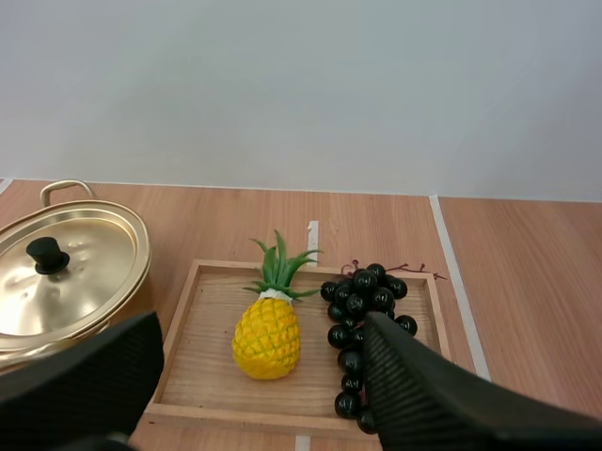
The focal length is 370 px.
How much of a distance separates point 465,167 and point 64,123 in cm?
51.5

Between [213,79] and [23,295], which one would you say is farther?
[213,79]

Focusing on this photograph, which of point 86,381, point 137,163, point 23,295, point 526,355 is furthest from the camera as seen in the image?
point 137,163

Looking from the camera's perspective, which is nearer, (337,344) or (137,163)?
(337,344)

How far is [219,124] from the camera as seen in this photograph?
17.54 inches

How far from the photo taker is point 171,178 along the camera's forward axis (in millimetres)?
517

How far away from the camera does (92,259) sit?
0.34 metres

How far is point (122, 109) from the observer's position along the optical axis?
1.435 feet

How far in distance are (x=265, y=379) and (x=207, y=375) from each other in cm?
5.9

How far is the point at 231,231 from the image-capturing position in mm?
464

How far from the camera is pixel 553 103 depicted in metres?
0.40

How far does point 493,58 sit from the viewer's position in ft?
1.21

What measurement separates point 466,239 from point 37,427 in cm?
46.3

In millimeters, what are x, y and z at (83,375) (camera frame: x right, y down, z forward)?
(-47, 31, 77)

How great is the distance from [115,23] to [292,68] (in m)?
0.18

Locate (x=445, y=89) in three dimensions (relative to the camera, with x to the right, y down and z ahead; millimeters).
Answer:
(153, -153, 396)

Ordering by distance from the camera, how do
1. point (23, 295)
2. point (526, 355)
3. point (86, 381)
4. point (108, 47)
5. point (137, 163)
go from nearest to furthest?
point (86, 381) < point (23, 295) < point (526, 355) < point (108, 47) < point (137, 163)

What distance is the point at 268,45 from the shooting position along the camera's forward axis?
371 millimetres

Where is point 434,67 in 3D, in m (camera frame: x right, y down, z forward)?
(0.134, -0.170, 0.378)

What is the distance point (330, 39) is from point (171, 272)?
0.30m

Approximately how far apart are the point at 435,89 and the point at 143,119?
13.59 inches

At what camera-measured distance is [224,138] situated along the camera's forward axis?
0.46 m

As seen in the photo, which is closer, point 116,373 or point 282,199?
point 116,373
